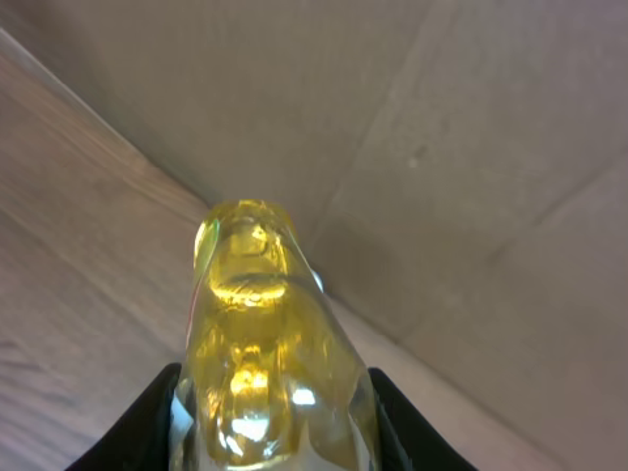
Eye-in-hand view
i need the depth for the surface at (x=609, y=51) Approximately 0.232 metres
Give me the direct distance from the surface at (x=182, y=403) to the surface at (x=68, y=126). Approximately 0.582 metres
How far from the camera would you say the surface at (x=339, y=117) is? Approximately 0.354 metres
